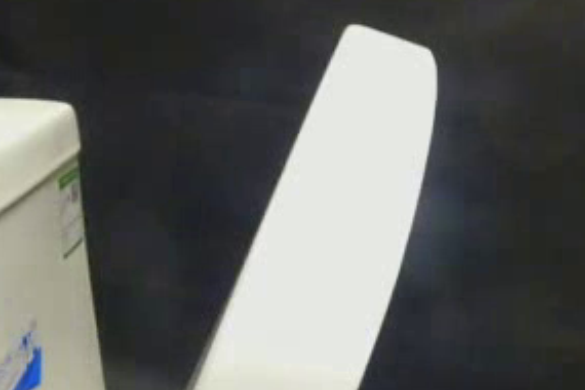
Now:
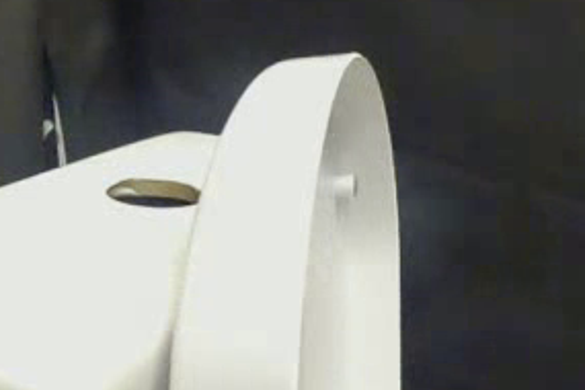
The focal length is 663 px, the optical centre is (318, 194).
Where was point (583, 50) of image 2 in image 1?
out of view
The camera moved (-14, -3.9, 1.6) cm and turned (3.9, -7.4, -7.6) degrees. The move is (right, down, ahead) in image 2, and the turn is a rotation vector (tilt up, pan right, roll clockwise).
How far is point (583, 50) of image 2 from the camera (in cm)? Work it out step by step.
Same point in image 1: out of view, so can't triangulate
Depth by eye: about 93.6 cm
